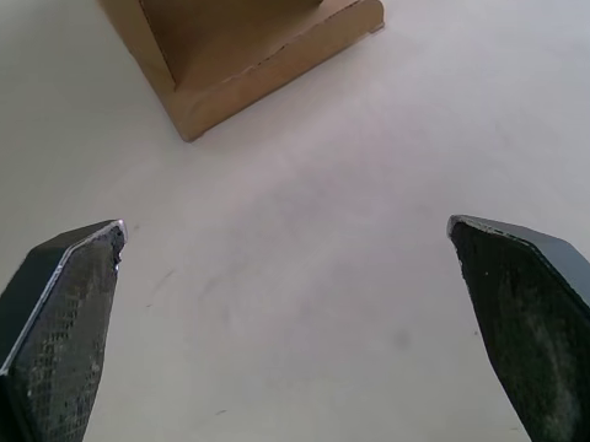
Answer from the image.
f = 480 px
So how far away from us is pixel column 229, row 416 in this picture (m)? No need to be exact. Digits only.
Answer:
0.13
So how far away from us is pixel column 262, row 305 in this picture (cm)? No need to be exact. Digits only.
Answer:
15
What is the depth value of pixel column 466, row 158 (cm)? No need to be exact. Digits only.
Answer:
16
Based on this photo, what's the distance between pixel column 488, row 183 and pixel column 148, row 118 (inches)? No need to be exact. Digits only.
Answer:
5
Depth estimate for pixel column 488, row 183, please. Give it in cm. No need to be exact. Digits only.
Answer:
15
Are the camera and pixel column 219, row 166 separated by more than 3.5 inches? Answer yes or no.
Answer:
yes
